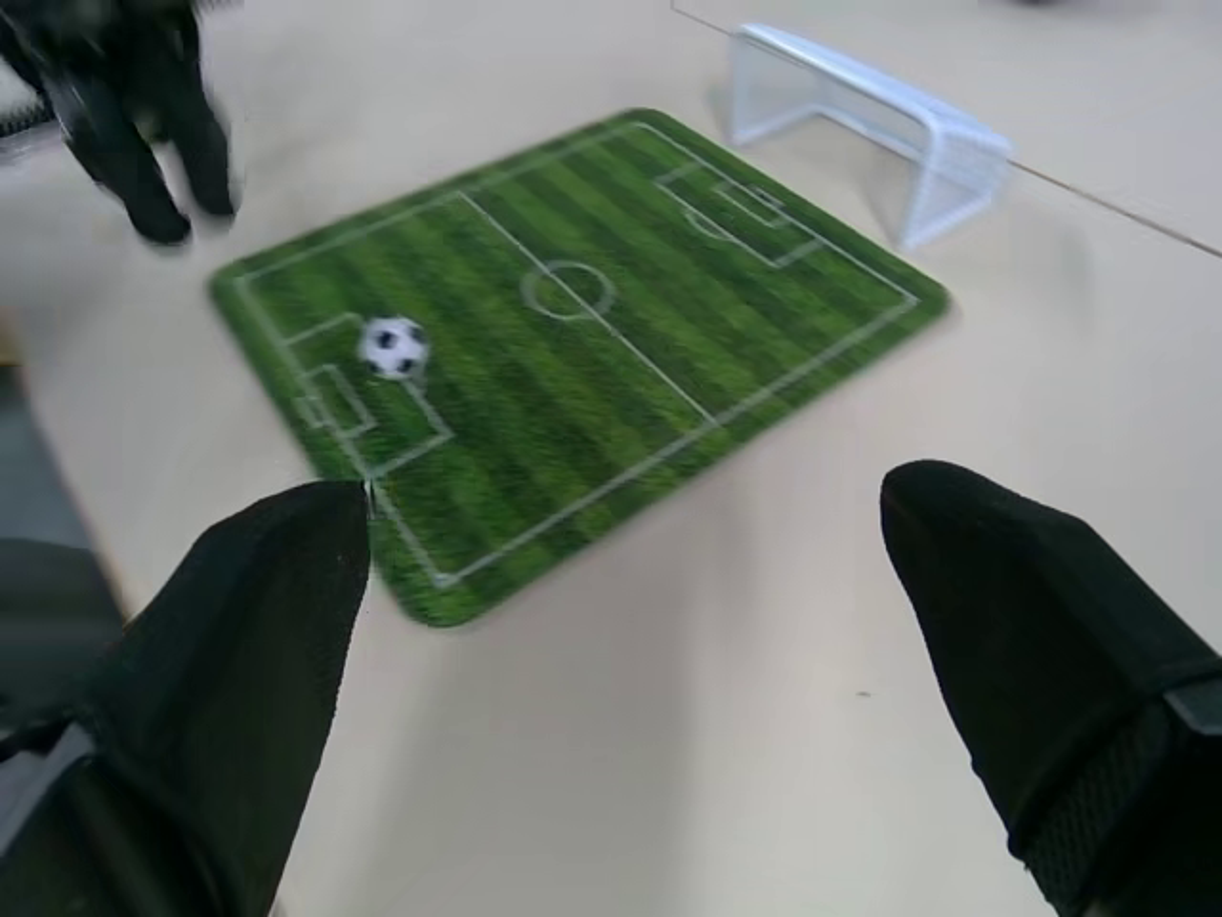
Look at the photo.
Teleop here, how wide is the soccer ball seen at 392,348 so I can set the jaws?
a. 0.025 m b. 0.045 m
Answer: a
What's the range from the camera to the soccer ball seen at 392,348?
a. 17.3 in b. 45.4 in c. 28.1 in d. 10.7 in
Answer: d
